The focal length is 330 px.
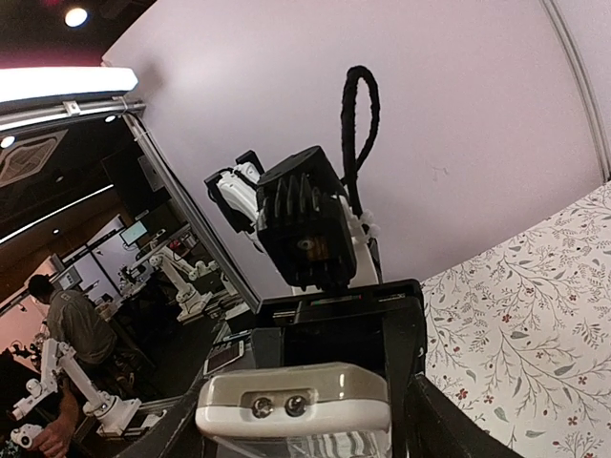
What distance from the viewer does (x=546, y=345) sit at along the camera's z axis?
381 mm

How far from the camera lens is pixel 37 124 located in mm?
431

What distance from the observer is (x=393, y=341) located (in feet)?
0.496

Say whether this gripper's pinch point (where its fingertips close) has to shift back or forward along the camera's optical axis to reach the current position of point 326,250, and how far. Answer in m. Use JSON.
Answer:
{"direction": "forward", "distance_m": 0.055}

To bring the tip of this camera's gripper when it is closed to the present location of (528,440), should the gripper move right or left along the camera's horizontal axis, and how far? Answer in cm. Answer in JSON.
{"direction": "right", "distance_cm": 27.4}

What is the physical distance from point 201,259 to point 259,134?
772 mm

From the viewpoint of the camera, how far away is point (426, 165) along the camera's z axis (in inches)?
27.16

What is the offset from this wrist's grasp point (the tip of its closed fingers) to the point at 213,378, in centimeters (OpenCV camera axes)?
(-2.5, -1.5, -2.0)

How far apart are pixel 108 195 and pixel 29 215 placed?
1.368m

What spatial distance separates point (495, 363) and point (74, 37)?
336.5 centimetres

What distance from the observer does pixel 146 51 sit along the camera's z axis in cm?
67.2

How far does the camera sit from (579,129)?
587mm

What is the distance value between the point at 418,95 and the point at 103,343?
2718 mm

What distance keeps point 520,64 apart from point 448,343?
2.047ft

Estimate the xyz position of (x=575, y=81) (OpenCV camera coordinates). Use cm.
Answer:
(65.0, -35.5, 54.7)

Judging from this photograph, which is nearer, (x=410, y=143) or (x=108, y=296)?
(x=410, y=143)

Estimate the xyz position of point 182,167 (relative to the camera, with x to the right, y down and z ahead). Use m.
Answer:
(-0.313, -0.152, 0.772)

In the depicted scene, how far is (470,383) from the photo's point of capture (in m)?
0.419

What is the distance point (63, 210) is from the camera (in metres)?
3.968

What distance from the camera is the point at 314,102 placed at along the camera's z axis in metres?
0.676

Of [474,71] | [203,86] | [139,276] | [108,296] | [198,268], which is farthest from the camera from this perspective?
[139,276]

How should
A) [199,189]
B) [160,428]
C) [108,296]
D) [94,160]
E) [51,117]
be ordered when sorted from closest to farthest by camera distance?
[160,428]
[51,117]
[199,189]
[108,296]
[94,160]

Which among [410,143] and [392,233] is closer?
[410,143]

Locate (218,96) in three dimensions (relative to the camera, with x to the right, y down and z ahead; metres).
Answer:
(-0.206, -0.304, 0.698)

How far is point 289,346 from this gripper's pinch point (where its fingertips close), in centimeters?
7.8

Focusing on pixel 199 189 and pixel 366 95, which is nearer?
pixel 366 95

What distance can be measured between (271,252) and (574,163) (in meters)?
0.850
